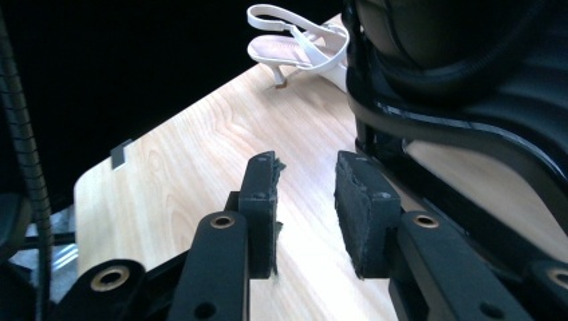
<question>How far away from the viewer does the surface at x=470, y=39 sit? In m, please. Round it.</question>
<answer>0.14m</answer>
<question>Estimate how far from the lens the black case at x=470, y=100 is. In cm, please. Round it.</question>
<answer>16cm</answer>
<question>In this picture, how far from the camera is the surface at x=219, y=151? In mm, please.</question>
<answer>374mm</answer>
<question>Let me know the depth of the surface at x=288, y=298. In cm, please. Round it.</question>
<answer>24cm</answer>
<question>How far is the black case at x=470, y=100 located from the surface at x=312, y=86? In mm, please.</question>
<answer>250mm</answer>
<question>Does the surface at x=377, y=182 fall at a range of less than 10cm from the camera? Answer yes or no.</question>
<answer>Yes</answer>
